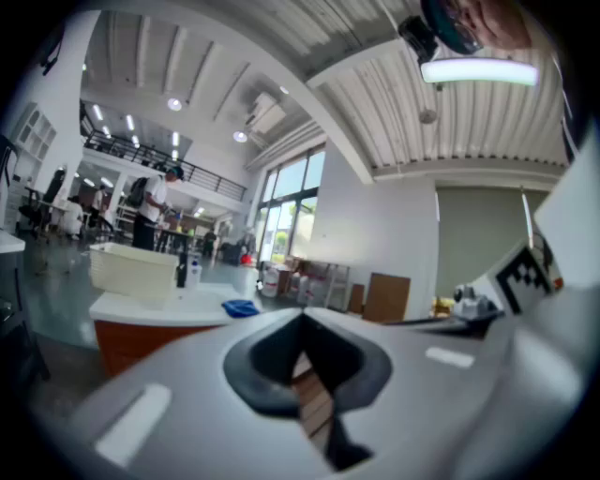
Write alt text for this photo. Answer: Fisheye view past a gripper into a bright, high-ceilinged workshop with large windows and an upper-level railing.
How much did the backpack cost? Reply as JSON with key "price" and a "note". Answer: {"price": null, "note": "The photo can't show what the backpack cost."}
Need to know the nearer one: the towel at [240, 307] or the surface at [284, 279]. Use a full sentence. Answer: Of the towel at [240, 307] and the surface at [284, 279], the shallower in depth is the towel at [240, 307].
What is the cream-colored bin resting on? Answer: The cream-colored bin is on a white-topped table.
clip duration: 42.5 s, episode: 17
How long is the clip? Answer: 42.5 s
